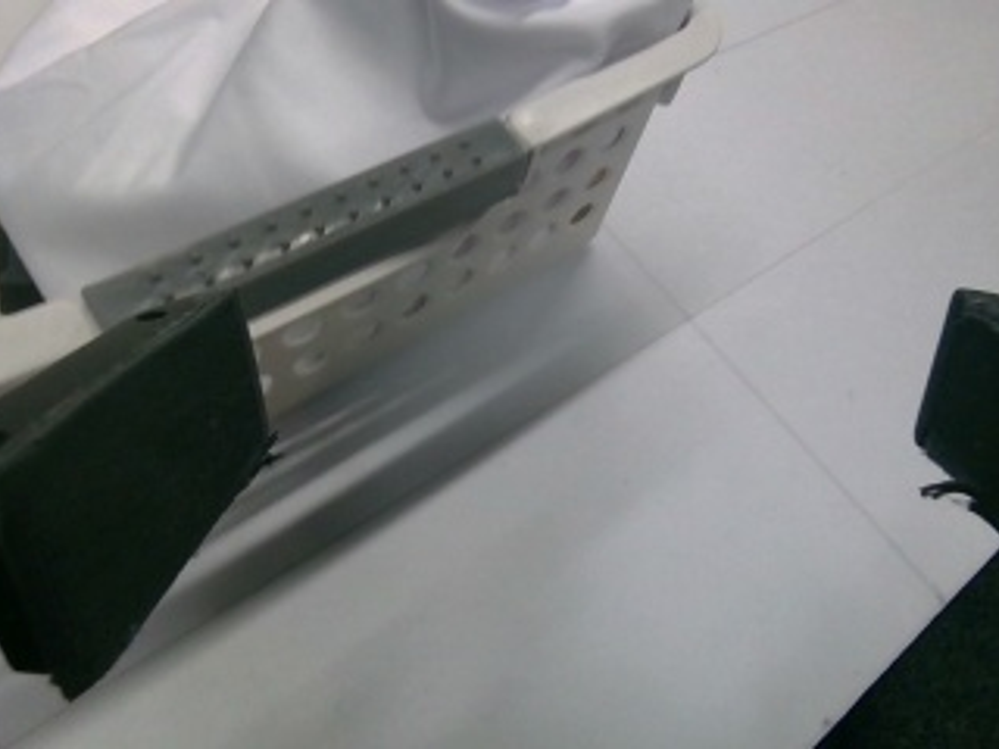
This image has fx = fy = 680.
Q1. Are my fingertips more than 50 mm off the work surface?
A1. Yes.

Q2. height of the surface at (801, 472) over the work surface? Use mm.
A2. 0 mm.

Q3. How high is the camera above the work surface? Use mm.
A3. 175 mm.

